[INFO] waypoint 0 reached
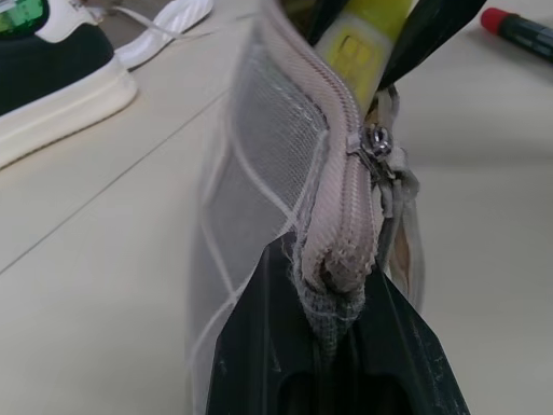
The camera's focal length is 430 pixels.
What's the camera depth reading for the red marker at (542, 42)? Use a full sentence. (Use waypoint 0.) The camera sees the red marker at (542, 42) at a depth of 0.289 metres.
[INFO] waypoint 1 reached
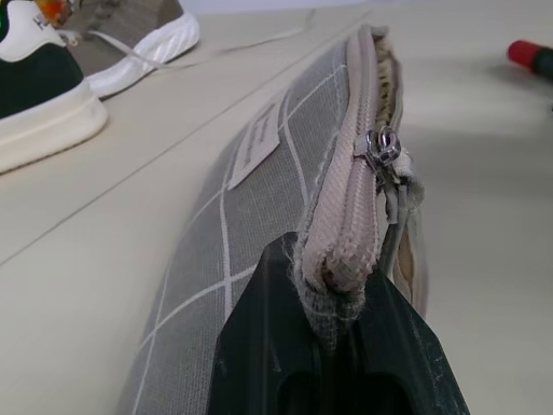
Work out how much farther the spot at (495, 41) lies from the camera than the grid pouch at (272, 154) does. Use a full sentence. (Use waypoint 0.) The camera's distance to the spot at (495, 41) is greater than its distance to the grid pouch at (272, 154) by 0.213 metres.
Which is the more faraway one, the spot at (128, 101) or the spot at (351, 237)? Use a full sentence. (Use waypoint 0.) Of the pair the spot at (128, 101) and the spot at (351, 237), the one farther out is the spot at (128, 101).
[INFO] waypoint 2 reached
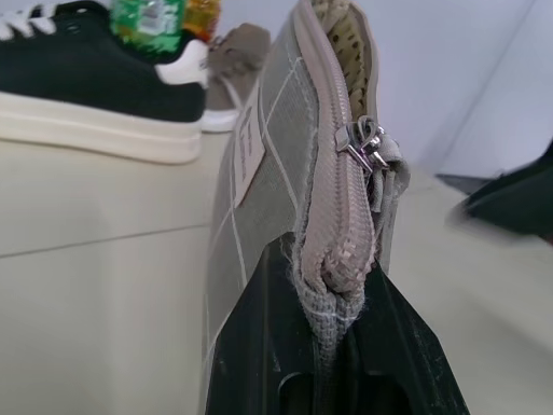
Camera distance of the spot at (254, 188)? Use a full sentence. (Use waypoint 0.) Looking through the camera, the spot at (254, 188) is about 0.119 metres away.
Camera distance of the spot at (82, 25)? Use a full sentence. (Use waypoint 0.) From where the picture was taken, the spot at (82, 25) is about 0.350 metres away.
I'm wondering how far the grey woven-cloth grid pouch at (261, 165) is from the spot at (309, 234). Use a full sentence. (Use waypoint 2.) Going straight from the spot at (309, 234) to the grey woven-cloth grid pouch at (261, 165) covers 0.067 metres.
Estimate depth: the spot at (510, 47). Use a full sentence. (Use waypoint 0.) The spot at (510, 47) sits 0.309 metres from the camera.
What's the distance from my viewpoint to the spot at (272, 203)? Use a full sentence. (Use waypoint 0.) The distance between the camera and the spot at (272, 203) comes out to 0.110 metres.
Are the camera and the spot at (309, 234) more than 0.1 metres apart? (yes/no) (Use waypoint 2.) no
